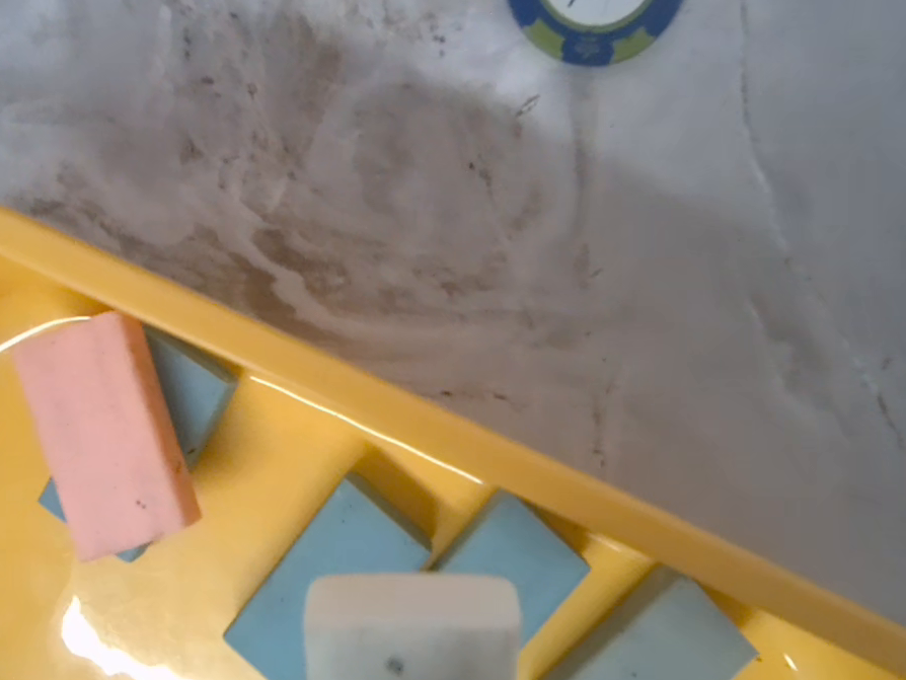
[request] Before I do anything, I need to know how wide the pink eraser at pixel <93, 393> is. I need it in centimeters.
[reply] 2.7 centimeters
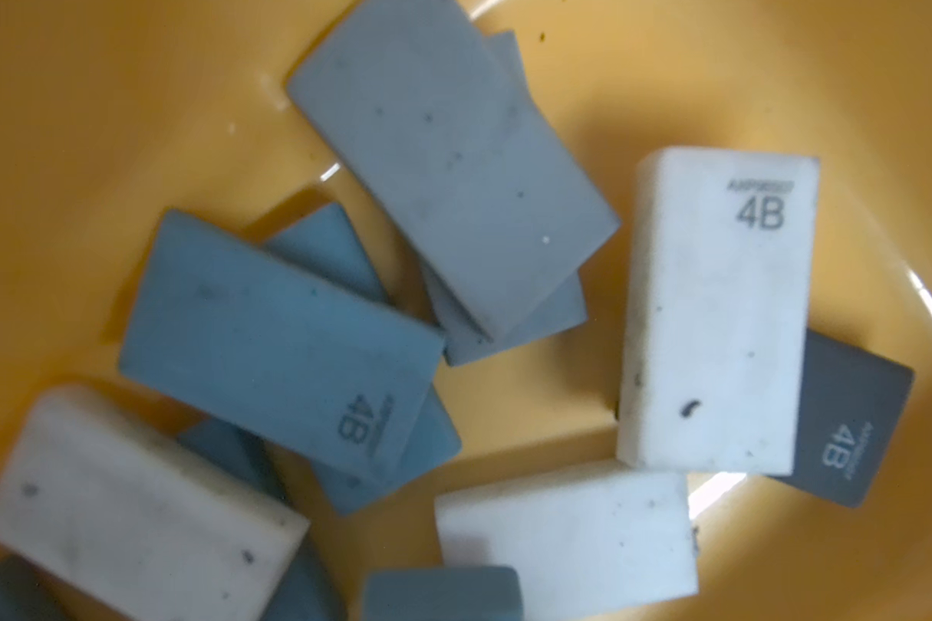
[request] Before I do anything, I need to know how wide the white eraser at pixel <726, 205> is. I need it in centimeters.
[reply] 2.7 centimeters
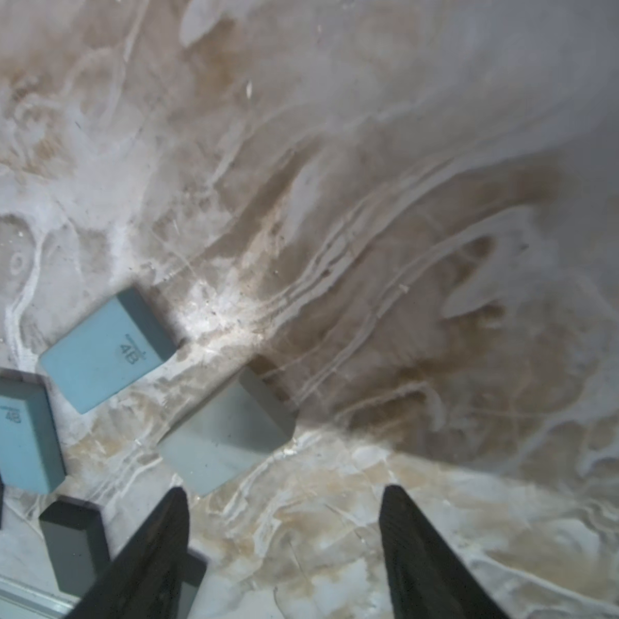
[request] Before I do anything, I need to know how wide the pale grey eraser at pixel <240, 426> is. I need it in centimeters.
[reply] 2.5 centimeters
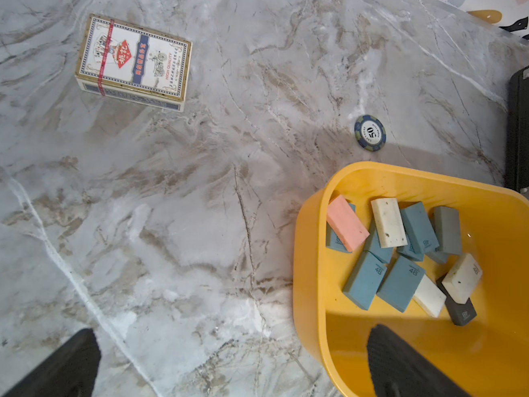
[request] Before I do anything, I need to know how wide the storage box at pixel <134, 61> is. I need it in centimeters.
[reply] 6.2 centimeters
